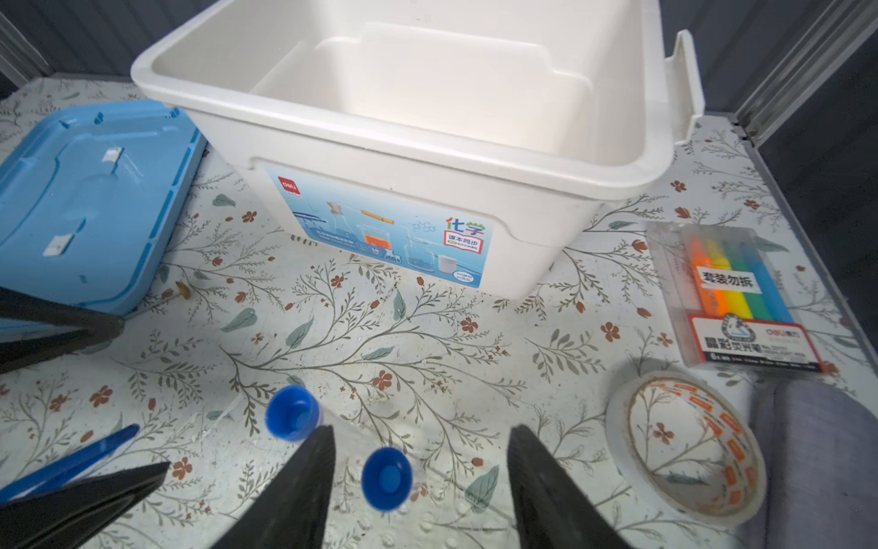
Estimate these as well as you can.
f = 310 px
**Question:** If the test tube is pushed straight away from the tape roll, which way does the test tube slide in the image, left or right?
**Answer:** Left.

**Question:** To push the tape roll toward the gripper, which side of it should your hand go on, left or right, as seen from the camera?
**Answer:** Right.

